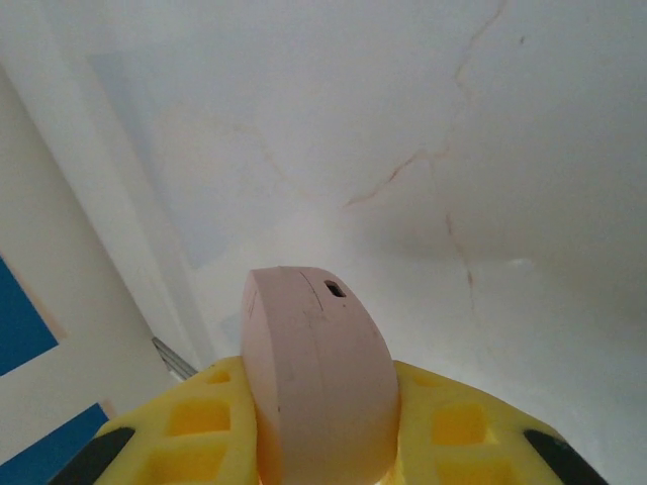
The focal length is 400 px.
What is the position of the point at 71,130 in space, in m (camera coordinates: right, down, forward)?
(-0.261, -0.116, 0.410)

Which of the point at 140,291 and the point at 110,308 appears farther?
the point at 110,308

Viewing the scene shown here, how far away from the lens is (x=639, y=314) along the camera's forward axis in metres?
0.077

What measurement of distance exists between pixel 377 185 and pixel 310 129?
2.9cm

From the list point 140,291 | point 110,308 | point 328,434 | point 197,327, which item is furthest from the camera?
point 110,308

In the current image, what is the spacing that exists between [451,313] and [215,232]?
6.08 inches

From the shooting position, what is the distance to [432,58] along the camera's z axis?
0.278ft

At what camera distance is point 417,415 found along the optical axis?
68 mm

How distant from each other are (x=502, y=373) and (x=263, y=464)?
0.074 meters

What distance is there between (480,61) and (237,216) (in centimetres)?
14.2

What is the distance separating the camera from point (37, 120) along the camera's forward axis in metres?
0.559

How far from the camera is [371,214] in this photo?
123 millimetres

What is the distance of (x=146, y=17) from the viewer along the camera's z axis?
0.566 ft

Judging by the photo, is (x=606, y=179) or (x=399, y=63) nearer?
(x=606, y=179)

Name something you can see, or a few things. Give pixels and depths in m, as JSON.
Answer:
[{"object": "shut pink case", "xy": [318, 375], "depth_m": 0.070}]

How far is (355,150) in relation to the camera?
0.115 m

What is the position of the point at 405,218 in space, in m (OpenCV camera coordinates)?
(0.024, -0.007, 0.113)

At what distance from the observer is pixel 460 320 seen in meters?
0.115
